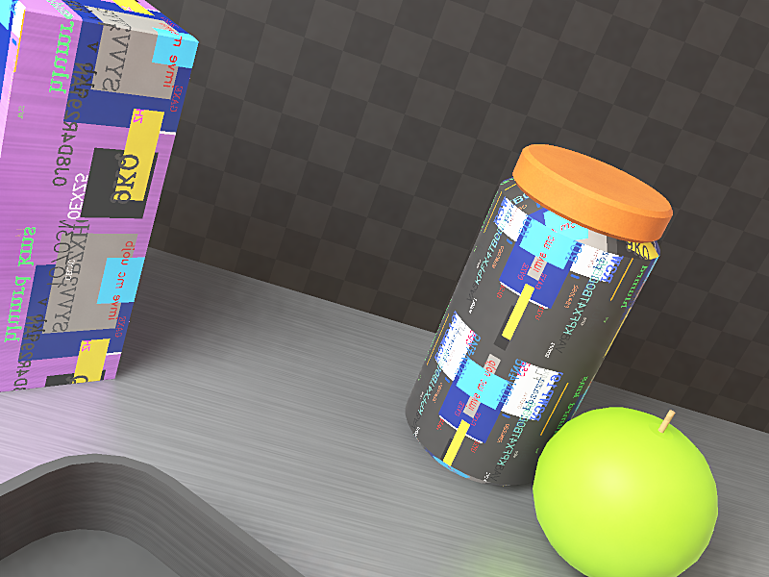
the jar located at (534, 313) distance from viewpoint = 358mm.
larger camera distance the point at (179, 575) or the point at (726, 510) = The point at (726, 510).
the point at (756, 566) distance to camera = 420mm.
